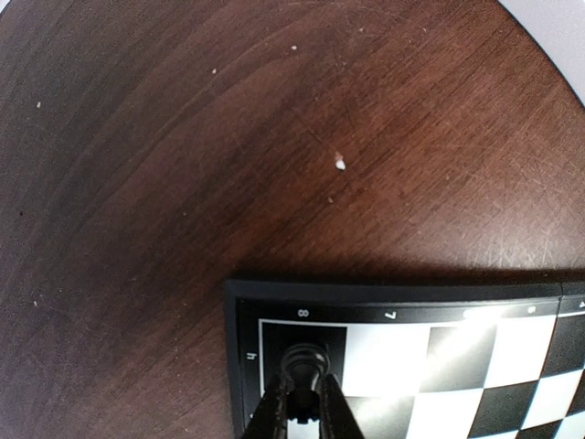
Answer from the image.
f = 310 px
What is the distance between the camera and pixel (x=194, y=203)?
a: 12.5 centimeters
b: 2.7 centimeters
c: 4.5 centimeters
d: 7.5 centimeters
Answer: a
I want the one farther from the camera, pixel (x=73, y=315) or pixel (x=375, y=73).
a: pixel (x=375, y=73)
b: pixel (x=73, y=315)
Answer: b
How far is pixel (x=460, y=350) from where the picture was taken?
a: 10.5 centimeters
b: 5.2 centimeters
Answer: a
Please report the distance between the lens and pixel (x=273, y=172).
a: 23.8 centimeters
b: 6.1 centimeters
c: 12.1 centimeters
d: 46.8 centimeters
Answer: c
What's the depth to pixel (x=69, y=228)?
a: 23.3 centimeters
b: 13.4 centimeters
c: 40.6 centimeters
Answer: b
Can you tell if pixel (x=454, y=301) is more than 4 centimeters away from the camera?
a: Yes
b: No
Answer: a
